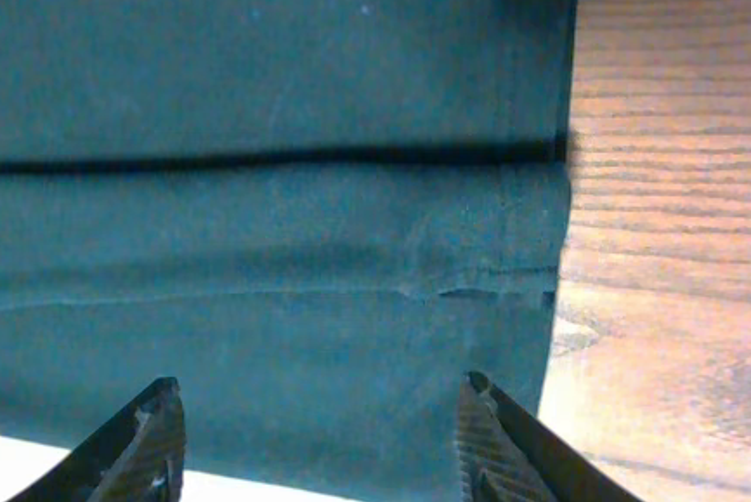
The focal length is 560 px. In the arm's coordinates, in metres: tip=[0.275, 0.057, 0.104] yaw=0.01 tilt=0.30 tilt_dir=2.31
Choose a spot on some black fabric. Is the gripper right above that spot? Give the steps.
Black fabric: at (169, 131)
Spot straight below the gripper: (380, 247)
Gap right in the image ≈ -0.082 m
Gap up in the image ≈ 0.040 m
Image right, in the arm's axes = (cos(yaw), sin(yaw)) = (cos(0.01), sin(0.01)) = (1.000, 0.010)
Image up, in the arm's axes = (-sin(yaw), cos(yaw)) = (-0.010, 1.000)
Move = gap right · image right + gap up · image up = -0.082 · (1.000, 0.010) + 0.040 · (-0.010, 1.000) = (-0.082, 0.039) m
Goal = tip + move = (0.275, 0.057) + (-0.082, 0.039) = (0.193, 0.096) m
Length of the move = √((-0.082)² + 0.039²) = 0.091 m
Lined up (within 0.02 m)? 0.091 ≥ 0.02, so no
